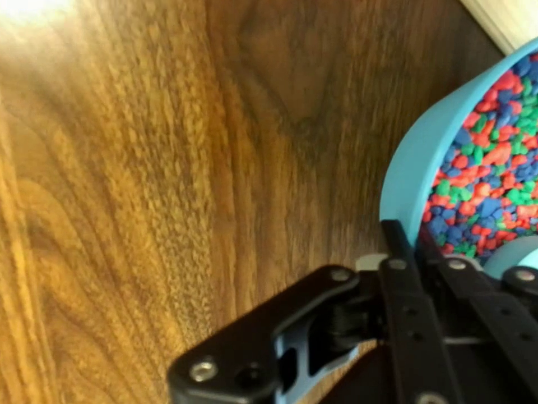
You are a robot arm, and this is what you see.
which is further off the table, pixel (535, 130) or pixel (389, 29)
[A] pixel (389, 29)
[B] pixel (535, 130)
[B] pixel (535, 130)
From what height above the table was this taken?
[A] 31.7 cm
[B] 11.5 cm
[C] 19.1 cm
[C] 19.1 cm
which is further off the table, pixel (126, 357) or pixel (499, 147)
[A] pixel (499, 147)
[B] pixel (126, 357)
[A] pixel (499, 147)
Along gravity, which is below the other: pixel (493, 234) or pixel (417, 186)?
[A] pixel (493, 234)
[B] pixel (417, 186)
[A] pixel (493, 234)
